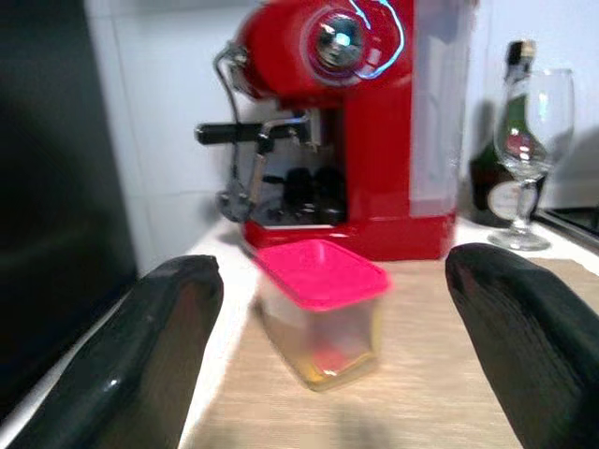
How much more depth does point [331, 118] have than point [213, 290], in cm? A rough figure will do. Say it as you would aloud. Thirty-six centimetres
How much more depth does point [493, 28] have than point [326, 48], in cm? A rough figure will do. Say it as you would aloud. Nineteen centimetres
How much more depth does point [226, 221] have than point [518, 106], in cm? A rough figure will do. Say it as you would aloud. Fourteen centimetres
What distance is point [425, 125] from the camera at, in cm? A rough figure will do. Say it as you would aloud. Forty centimetres
